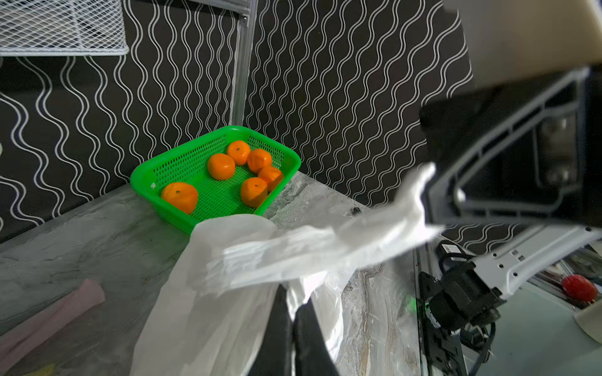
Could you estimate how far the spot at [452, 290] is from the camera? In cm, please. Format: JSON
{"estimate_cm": 39.8}
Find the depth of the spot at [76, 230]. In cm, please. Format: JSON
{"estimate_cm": 39.8}
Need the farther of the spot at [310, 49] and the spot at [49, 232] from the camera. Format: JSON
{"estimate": "spot at [310, 49]"}
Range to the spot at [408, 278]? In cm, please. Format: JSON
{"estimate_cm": 53.4}
